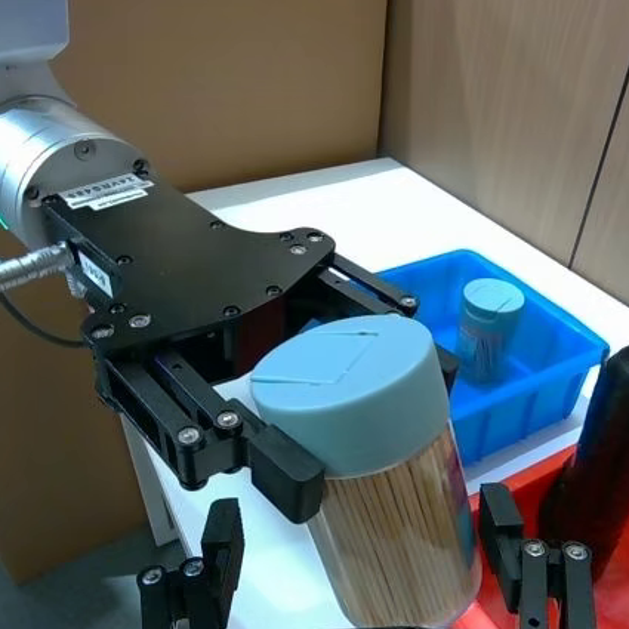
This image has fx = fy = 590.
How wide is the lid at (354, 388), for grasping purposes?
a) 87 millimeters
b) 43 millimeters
b)
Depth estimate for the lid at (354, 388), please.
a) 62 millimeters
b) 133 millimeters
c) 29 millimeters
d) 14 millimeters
b)
